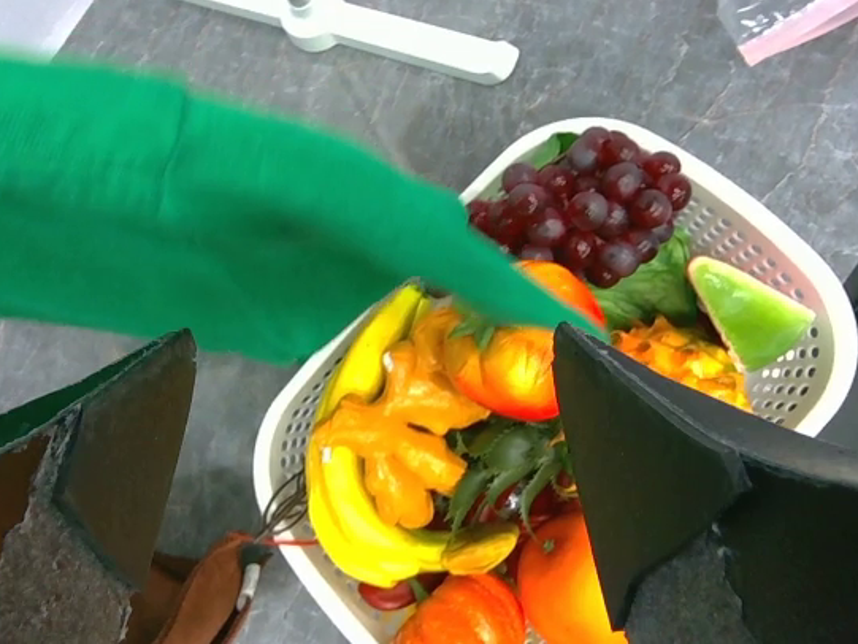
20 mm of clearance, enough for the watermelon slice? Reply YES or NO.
NO

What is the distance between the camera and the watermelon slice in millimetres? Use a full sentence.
The distance between the camera and the watermelon slice comes out to 306 mm.

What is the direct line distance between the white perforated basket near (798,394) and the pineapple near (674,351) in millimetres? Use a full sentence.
As the crow flies, the white perforated basket near (798,394) to the pineapple near (674,351) is 110 mm.

